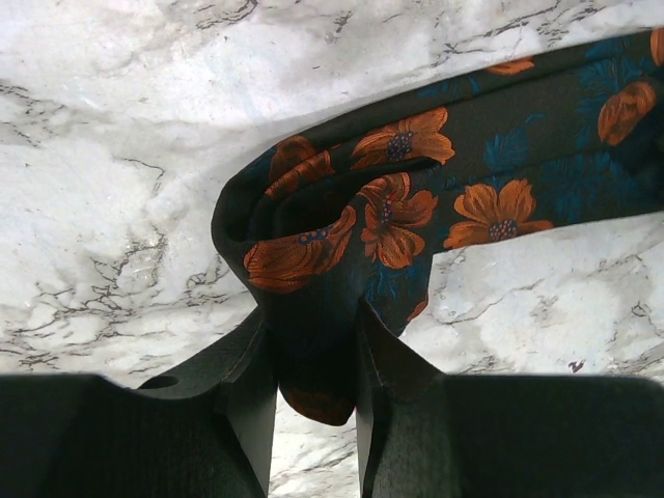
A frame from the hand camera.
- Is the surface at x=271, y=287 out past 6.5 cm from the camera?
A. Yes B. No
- A
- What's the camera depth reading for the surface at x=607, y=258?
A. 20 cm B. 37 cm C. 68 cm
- A
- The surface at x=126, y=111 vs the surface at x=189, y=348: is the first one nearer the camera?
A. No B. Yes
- B
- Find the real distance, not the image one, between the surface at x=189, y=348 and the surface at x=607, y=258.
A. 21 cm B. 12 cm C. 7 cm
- A
